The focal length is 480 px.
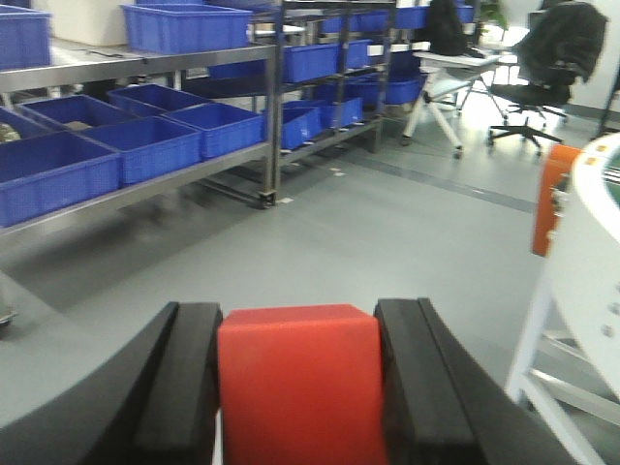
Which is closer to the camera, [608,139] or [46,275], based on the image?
[608,139]

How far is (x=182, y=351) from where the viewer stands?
9.4 centimetres

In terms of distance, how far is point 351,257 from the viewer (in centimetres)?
227.6

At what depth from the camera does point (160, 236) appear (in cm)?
233.7

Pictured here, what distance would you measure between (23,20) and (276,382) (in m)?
1.657

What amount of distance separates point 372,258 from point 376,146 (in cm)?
161.2

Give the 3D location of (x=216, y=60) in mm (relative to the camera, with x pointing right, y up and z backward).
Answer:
(-346, 635, -2016)

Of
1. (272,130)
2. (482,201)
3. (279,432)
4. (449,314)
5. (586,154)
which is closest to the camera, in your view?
(279,432)

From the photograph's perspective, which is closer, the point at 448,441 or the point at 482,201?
the point at 448,441

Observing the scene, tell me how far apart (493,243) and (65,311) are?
79.40 inches

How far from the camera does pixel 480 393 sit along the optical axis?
80mm

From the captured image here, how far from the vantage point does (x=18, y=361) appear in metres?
1.549

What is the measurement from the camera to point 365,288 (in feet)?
6.728

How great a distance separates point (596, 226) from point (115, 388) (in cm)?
99.1

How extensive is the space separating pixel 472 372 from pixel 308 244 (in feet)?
7.472

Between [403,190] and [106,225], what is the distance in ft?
5.861

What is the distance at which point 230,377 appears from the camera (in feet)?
0.316

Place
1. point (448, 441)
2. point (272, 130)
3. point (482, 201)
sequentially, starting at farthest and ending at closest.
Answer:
point (482, 201), point (272, 130), point (448, 441)

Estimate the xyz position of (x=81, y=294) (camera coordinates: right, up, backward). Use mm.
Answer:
(-848, -327, -1880)

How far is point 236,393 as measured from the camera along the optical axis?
0.096 metres

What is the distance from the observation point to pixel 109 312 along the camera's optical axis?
1.795m

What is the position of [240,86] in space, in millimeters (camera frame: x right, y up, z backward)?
(-317, 681, -2608)
